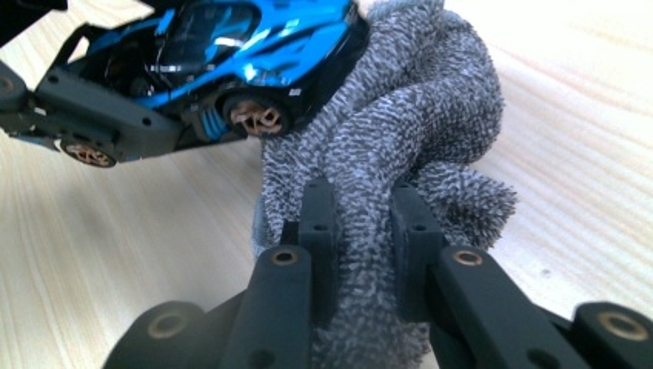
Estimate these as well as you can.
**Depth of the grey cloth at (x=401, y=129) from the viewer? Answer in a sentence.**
I'd estimate 9.5 centimetres.

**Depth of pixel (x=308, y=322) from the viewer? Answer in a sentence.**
I'd estimate 5.2 centimetres.

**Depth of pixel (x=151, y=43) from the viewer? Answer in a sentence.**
I'd estimate 11.9 centimetres.

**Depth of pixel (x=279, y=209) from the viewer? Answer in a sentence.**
I'd estimate 9.9 centimetres.

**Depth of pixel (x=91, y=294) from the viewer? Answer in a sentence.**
I'd estimate 18.8 centimetres.

